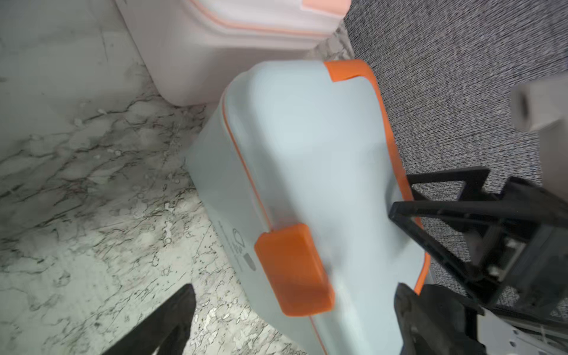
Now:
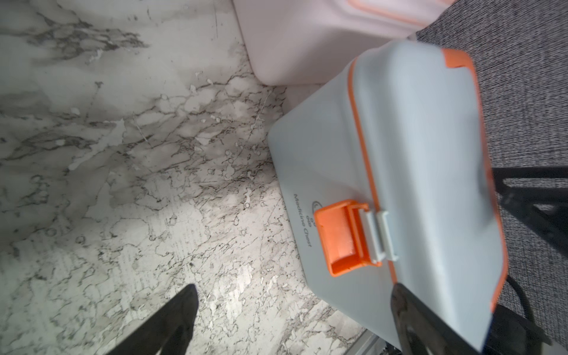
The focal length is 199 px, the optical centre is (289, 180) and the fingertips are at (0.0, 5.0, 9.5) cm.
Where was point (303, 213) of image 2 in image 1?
[230, 239]
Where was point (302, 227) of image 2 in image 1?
[233, 252]
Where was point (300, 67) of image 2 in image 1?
[207, 85]
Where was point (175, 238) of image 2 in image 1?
[70, 299]
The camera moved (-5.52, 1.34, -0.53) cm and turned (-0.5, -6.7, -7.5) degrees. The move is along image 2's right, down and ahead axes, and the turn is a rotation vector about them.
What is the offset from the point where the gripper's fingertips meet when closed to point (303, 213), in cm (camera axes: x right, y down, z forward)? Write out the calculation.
In image 1: (230, 239)
Lens distortion: small
Corrected for the turn = (230, 239) rotated by (0.5, 6.7, 7.5) degrees = (248, 229)
Parallax in x = 248 - 303 = -55 px
Pixels from centre = 248 - 289 = -41 px
Depth = (focal length * move right - pixels from centre * move ahead) / parallax = (199 * (-5.52) - (-41) * (-0.53)) / (-55) = (-1098.48 - 21.73) / (-55) = -1120.21 / (-55) = 20.4 cm
Right of the camera ~ 1.4 cm
Down from the camera ~ 3.1 cm
Offset = (right, down, depth) - fingertips = (1.4, 3.1, 20.4) - (0.0, 5.0, 9.5) = (1.4, -1.9, 10.9) cm
Would the fingertips close on that exact spot? no
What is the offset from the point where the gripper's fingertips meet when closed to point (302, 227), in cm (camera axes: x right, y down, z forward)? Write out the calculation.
In image 1: (233, 252)
Lens distortion: small
Corrected for the turn = (233, 252) rotated by (0.5, 6.7, 7.5) degrees = (249, 242)
Parallax in x = 249 - 302 = -53 px
Pixels from centre = 249 - 289 = -40 px
Depth = (focal length * move right - pixels from centre * move ahead) / parallax = (199 * (-5.52) - (-40) * (-0.53)) / (-53) = (-1098.48 - 21.2) / (-53) = -1119.68 / (-53) = 21.1 cm
Right of the camera ~ 1.3 cm
Down from the camera ~ 4.6 cm
Offset = (right, down, depth) - fingertips = (1.3, 4.6, 21.1) - (0.0, 5.0, 9.5) = (1.3, -0.4, 11.6) cm
Would the fingertips close on that exact spot? no
